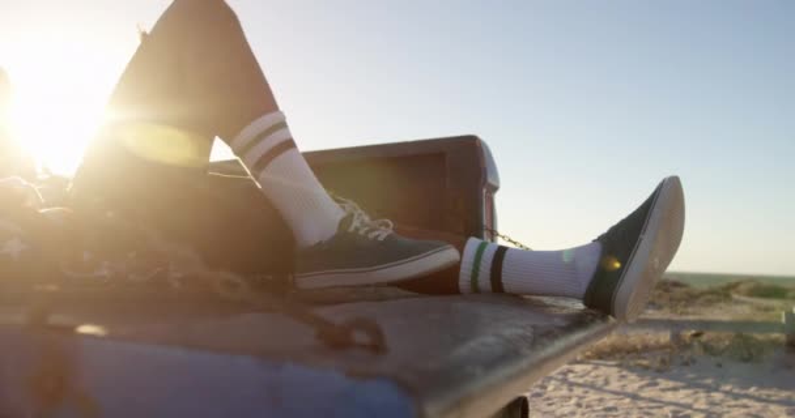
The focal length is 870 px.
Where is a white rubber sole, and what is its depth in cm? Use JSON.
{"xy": [382, 271], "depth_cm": 140.9}
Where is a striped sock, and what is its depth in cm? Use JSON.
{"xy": [527, 269], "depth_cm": 155.2}
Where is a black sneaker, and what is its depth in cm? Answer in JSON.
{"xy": [369, 255], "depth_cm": 142.0}
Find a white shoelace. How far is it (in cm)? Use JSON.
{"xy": [365, 221], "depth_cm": 149.4}
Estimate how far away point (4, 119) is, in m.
2.117
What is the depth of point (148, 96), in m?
1.610
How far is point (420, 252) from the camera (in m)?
1.405
